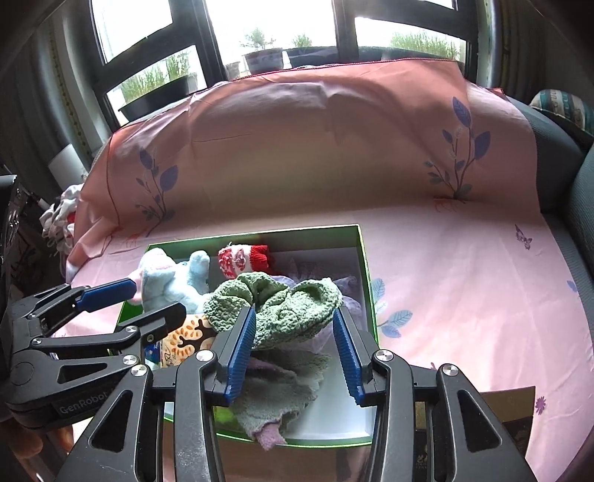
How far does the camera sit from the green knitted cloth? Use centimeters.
14.1 cm.

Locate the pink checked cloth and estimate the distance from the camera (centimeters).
Pink checked cloth not visible.

